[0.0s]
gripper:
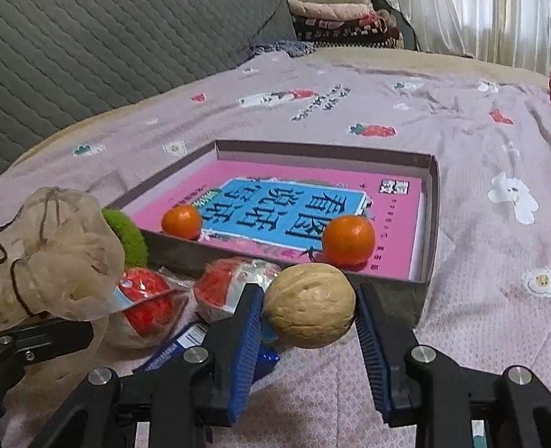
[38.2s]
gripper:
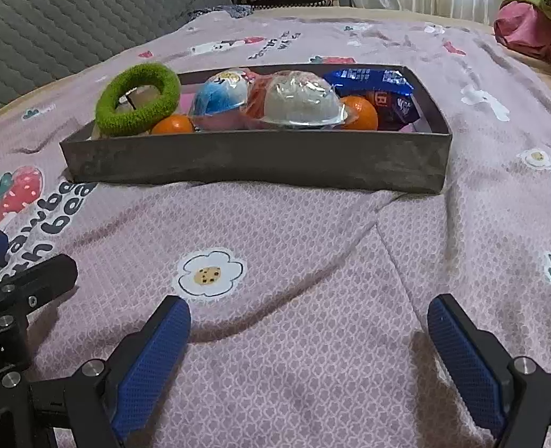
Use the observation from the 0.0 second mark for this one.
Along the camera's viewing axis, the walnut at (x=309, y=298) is 10.8cm out.
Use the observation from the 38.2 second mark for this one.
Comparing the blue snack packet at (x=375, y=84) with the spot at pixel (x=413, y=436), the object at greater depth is the blue snack packet at (x=375, y=84).
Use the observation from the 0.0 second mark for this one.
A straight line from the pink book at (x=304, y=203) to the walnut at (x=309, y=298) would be 23.0cm long.
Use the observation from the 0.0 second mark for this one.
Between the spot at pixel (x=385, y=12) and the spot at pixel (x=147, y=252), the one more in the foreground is the spot at pixel (x=147, y=252).
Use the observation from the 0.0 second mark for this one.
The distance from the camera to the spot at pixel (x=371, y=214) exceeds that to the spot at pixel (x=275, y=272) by 11.3cm.
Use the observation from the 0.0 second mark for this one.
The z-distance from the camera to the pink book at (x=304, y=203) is 33.2cm.
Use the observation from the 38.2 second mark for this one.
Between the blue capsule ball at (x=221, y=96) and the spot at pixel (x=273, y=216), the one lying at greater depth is the blue capsule ball at (x=221, y=96).
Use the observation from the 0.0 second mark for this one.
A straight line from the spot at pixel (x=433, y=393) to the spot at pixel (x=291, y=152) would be 38.3cm long.
